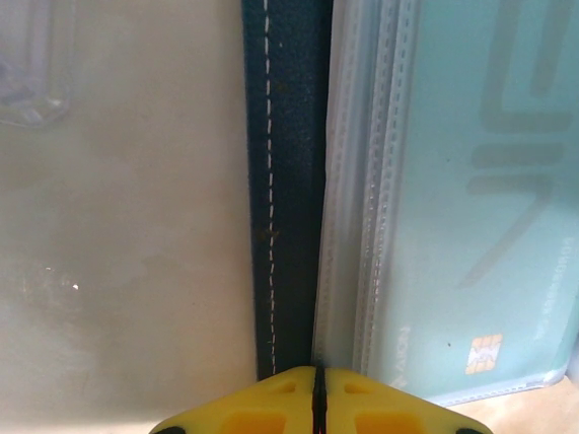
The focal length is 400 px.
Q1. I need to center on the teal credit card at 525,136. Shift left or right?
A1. right

